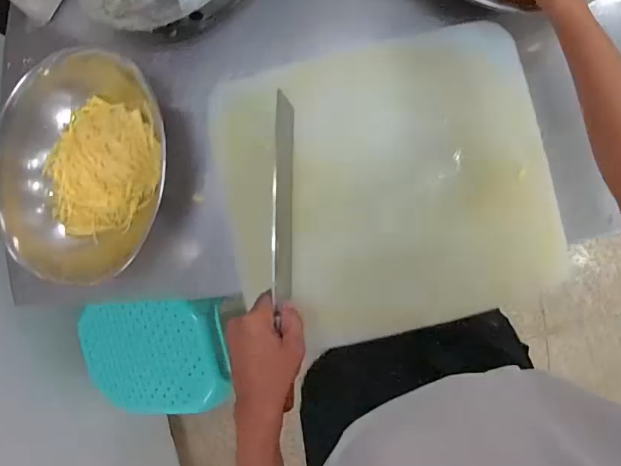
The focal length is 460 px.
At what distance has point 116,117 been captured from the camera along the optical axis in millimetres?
566

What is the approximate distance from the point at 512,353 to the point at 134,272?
560 millimetres

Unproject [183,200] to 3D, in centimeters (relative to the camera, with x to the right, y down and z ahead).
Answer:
(-17.0, -4.0, 60.1)

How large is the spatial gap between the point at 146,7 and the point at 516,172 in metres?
0.528

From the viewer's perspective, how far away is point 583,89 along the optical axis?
33.7cm

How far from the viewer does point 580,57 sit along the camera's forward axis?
12.91 inches

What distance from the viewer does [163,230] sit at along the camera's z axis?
0.619 m

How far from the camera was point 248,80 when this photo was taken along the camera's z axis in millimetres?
558

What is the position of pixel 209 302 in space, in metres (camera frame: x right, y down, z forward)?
(-0.203, 0.139, 0.903)

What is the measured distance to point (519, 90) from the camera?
48.6cm

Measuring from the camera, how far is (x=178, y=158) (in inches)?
23.24

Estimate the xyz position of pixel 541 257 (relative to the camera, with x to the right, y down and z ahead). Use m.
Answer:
(0.276, 0.035, 0.509)

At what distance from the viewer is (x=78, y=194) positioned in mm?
584

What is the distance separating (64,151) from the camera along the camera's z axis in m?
0.573
